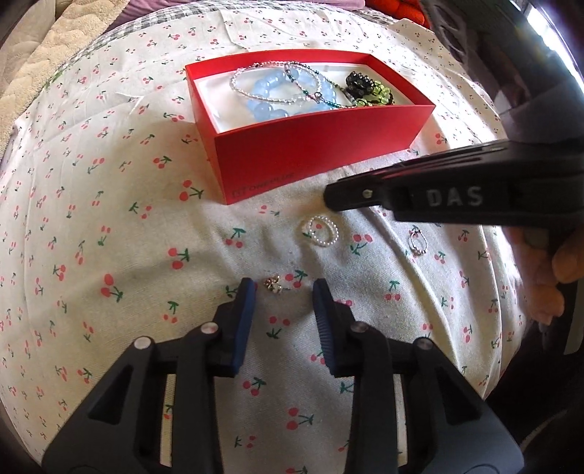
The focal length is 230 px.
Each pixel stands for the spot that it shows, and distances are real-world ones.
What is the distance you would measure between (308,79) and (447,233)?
0.541 feet

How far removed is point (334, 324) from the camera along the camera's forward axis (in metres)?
0.082

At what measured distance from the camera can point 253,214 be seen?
13.4 cm

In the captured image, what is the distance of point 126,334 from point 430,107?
10.27 inches

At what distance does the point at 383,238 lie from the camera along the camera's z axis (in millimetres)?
140

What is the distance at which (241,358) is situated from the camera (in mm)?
72

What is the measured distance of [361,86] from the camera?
14.5 centimetres

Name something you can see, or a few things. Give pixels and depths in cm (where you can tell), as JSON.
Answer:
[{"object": "silver ring", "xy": [417, 243]}, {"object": "red box", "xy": [321, 146], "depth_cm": 12.7}, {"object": "small gold earring", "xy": [273, 284], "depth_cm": 11.9}, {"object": "pearl ring", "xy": [321, 232]}]

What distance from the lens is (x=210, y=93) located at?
0.409ft

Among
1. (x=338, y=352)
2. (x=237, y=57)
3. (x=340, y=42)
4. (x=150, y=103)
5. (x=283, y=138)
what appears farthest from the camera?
(x=340, y=42)

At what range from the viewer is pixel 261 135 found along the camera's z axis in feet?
0.324

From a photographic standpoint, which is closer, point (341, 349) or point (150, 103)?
point (341, 349)

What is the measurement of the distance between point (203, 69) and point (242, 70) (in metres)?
0.029

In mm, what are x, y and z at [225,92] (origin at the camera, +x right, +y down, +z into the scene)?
(-38, -92, 127)

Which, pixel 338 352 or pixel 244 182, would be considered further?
pixel 244 182

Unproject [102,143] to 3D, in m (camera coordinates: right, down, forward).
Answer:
(-0.156, -0.075, 0.138)

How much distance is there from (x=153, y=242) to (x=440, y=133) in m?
0.275

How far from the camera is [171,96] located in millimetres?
165
